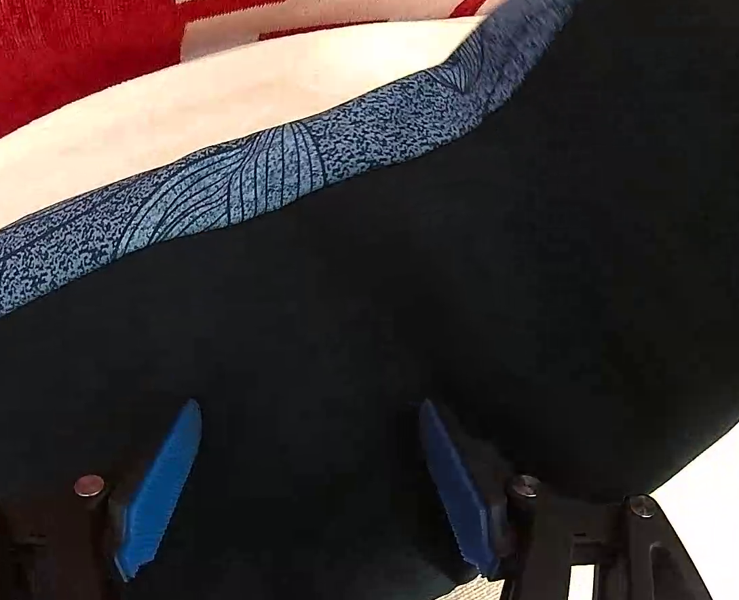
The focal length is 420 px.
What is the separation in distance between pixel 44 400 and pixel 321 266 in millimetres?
100

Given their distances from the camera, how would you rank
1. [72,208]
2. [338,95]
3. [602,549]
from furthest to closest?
[338,95]
[72,208]
[602,549]

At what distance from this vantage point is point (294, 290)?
12.6cm

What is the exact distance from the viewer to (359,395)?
0.12 metres

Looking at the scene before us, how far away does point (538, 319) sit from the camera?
0.410 feet

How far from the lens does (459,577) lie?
0.11 meters

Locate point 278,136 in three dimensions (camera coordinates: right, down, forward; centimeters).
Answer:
(-3.0, -5.7, 13.4)

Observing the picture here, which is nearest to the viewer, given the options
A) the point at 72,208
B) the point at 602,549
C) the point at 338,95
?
the point at 602,549

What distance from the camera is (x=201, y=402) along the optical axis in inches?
4.35

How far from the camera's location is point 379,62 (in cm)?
17.9

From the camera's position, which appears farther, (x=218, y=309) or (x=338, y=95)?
(x=338, y=95)

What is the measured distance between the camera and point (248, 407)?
11.3 centimetres

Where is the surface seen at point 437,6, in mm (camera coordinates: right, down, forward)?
(46, -171, 200)

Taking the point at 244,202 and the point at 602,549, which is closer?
the point at 602,549

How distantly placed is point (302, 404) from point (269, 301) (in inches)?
1.28

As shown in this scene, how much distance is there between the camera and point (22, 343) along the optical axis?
0.325 feet

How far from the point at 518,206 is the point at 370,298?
6.0 centimetres

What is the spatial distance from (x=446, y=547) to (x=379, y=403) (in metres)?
0.05

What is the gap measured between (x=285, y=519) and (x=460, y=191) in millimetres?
120

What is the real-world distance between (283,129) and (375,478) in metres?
0.12

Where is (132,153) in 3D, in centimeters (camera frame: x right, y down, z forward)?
(-9.1, -5.8, 13.7)

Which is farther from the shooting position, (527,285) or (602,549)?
(527,285)

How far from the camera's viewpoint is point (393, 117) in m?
0.15
